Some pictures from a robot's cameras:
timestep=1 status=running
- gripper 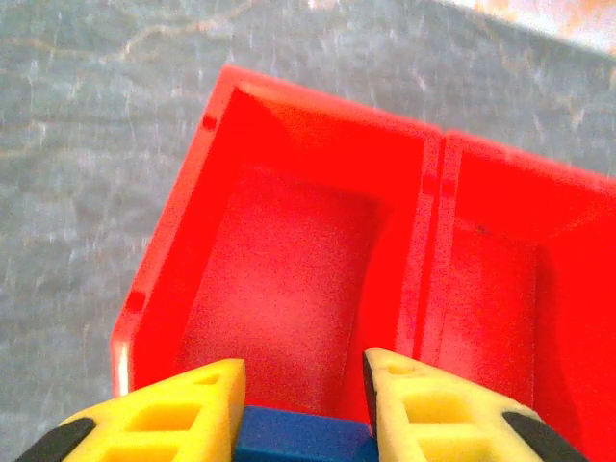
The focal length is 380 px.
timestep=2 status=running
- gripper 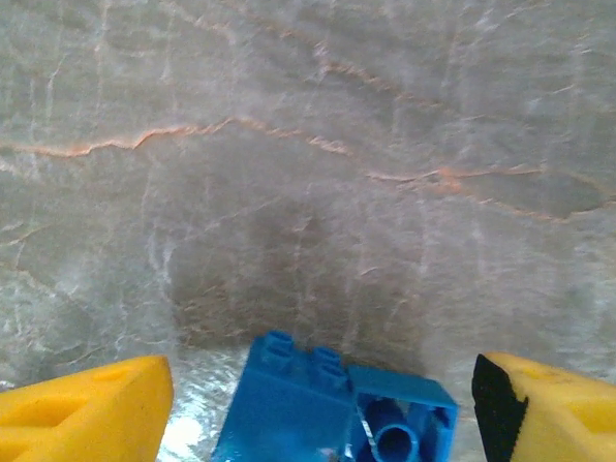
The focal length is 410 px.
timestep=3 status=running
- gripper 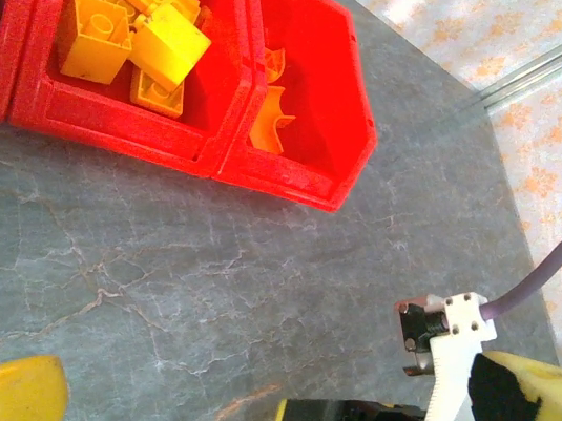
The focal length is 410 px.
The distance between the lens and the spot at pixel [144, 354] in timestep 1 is 16.3 centimetres.
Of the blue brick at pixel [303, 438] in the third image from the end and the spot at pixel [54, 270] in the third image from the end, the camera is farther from the spot at pixel [54, 270] in the third image from the end.
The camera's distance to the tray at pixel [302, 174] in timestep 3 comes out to 31.1 centimetres.
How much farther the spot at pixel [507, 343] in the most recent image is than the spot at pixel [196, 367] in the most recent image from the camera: 27.5 centimetres.
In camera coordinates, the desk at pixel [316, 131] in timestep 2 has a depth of 13.8 centimetres.
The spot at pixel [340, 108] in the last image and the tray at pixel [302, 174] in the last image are 8.0 centimetres apart.
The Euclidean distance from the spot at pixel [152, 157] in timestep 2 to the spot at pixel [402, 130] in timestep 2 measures 8.5 centimetres.
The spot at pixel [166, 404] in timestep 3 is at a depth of 23.0 centimetres.
